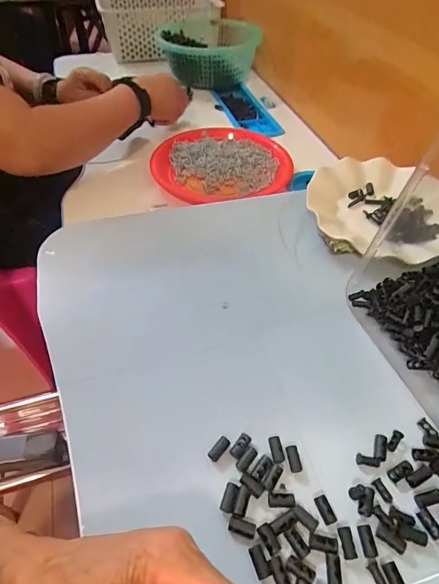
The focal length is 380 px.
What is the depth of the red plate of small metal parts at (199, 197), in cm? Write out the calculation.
Edge pixels: (149, 173), (289, 154)
Real size: about 23.7 cm
Size in the image = sqrt((289 - 149)^2 + (173 - 154)^2) = 141 px
Depth = focal length * real size / size in the image = 380 * 23.7 / 141 = 63.9 cm
